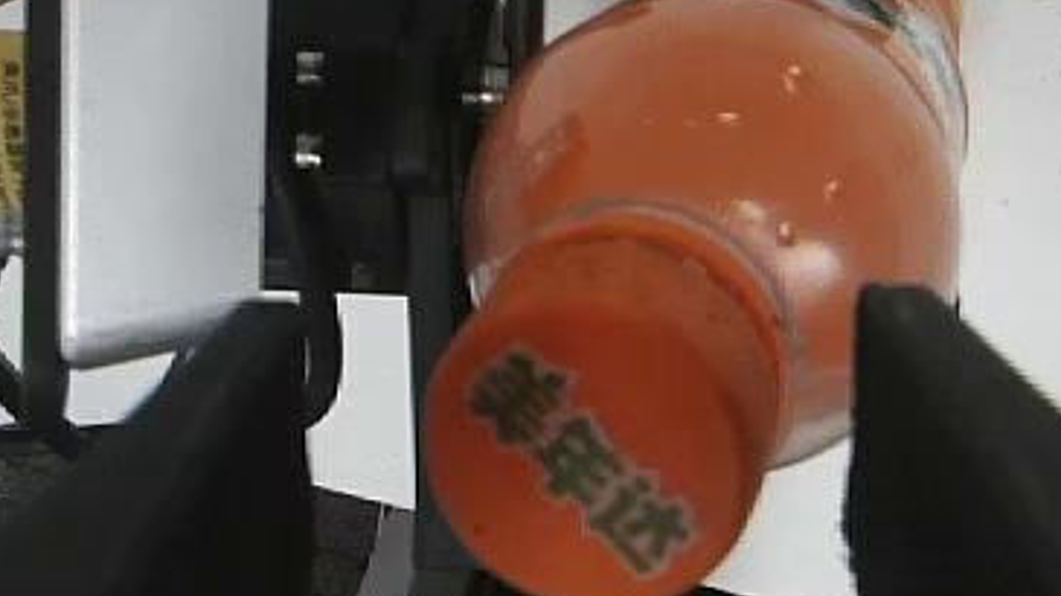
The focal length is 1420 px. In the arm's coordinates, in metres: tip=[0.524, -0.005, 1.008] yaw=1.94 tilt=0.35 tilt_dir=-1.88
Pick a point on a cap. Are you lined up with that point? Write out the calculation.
Cap: pixel (597, 446)
Spot straight below the gripper: (583, 397)
Offset right in the picture ≈ 0.003 m
Offset up in the picture ≈ -0.001 m
Picture right, in the arm's axes = (cos(yaw), sin(yaw)) = (cos(1.94), sin(1.94)) = (-0.361, 0.933)
Picture up, in the arm's axes = (-sin(yaw), cos(yaw)) = (-0.933, -0.361)
Move = offset right · picture right + offset up · picture up = 0.003 · (-0.361, 0.933) + (-0.001) · (-0.933, -0.361) = (0.000, 0.003) m
Goal = tip + move = (0.524, -0.005) + (0.000, 0.003) = (0.524, -0.002) m
Distance to move = √(0.000² + 0.003²) = 0.003 m
Lined up (within 0.02 m)? 0.003 < 0.02, so yes
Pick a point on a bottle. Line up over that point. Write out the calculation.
Bottle: pixel (777, 135)
Spot straight below the gripper: (583, 397)
Offset right in the picture ≈ 0.012 m
Offset up in the picture ≈ 0.016 m
Picture right, in the arm's axes = (cos(yaw), sin(yaw)) = (cos(1.94), sin(1.94)) = (-0.361, 0.933)
Picture up, in the arm's axes = (-sin(yaw), cos(yaw)) = (-0.933, -0.361)
Move = offset right · picture right + offset up · picture up = 0.012 · (-0.361, 0.933) + 0.016 · (-0.933, -0.361) = (-0.019, 0.005) m
Goal = tip + move = (0.524, -0.005) + (-0.019, 0.005) = (0.505, 0.000) m
Distance to move = √((-0.019)² + 0.005²) = 0.01965 m
Lined up to begin with (within 0.02 m)? 0.01965 < 0.02, so yes
